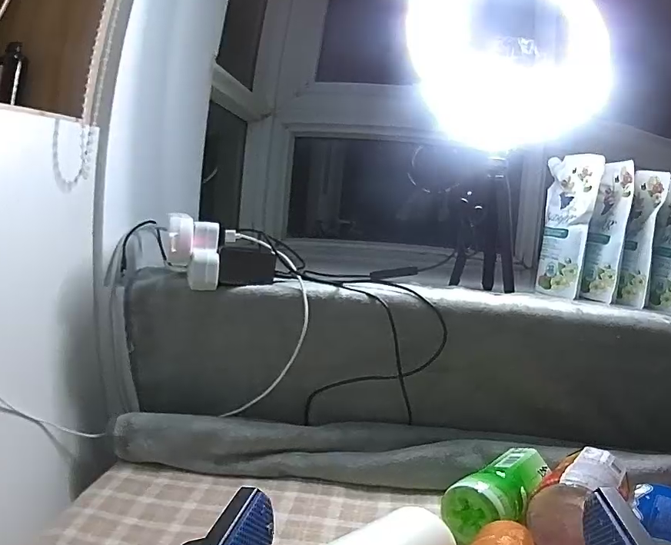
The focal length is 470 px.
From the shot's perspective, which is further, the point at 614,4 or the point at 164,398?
the point at 614,4

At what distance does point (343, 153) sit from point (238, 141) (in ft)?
0.964

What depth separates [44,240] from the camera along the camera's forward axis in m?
0.451

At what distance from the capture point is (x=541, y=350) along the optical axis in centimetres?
47.9

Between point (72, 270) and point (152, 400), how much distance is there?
7.47 inches

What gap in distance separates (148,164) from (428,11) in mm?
432

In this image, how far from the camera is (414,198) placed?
1302mm

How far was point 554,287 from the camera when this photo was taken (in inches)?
25.73

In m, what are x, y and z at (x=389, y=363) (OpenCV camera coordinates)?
(0.058, 0.098, 0.504)

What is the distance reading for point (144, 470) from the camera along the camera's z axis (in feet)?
1.563

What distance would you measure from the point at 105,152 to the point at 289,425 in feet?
1.336

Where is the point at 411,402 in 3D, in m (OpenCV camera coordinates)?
(0.083, 0.143, 0.505)

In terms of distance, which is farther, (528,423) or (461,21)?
(461,21)

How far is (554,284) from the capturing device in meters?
0.654

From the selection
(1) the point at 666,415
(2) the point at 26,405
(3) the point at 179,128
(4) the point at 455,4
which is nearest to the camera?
(2) the point at 26,405

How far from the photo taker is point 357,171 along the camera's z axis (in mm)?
1312

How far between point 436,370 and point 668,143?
118.7 centimetres

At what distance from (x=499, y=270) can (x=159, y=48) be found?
0.594 meters

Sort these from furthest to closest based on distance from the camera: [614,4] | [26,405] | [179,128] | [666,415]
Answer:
[614,4], [179,128], [666,415], [26,405]

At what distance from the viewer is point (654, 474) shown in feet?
1.319

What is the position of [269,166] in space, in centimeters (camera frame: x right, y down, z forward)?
(-18.5, -29.0, 126.5)

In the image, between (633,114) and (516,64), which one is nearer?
(516,64)

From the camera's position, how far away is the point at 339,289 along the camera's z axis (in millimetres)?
518
